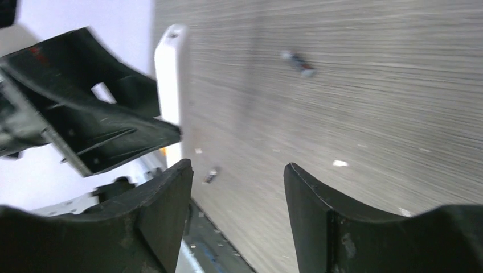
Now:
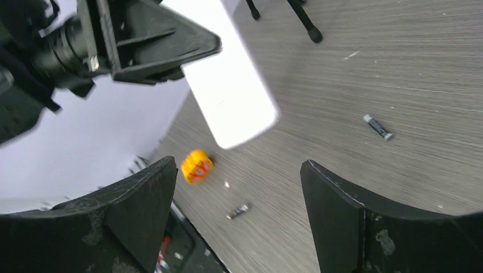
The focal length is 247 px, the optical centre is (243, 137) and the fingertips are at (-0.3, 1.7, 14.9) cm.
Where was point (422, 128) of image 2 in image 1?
[339, 54]
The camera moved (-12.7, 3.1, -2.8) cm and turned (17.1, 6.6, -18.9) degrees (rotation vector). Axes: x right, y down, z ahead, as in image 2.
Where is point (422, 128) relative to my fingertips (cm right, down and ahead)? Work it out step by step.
Same point in image 1: (339, 54)
Lens distortion: small
Corrected for the turn = (339, 54) rotated by (-17.1, -6.6, 18.9) degrees = (313, 159)
Parallax in x = 313 - 422 = -109 px
Pixels from centre = 313 - 243 = 70 px
Depth = (focal length * move right - pixels from centre * move ahead) / parallax = (247 * (-12.7) - 70 * (-2.8)) / (-109) = (-3136.9 - (-196)) / (-109) = -2940.9 / (-109) = 27.0 cm
Right of the camera ~ 19.9 cm
Down from the camera ~ -1.0 cm
Offset = (right, down, depth) - fingertips = (19.9, -1.0, 27.0) - (-0.3, 1.7, 14.9) = (20.2, -2.7, 12.1) cm
Between the fingers? no
